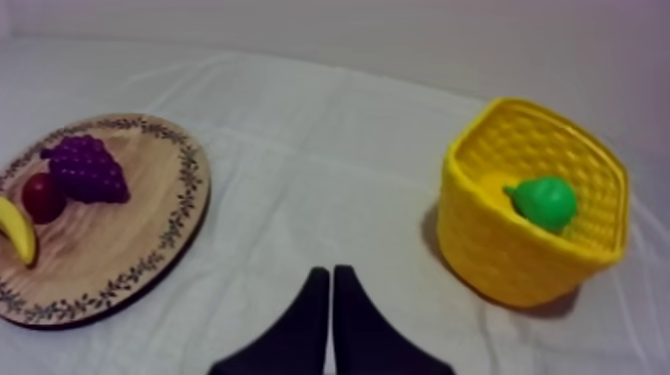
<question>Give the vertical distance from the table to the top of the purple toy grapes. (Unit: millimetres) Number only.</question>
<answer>47</answer>
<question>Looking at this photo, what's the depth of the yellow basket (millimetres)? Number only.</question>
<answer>279</answer>
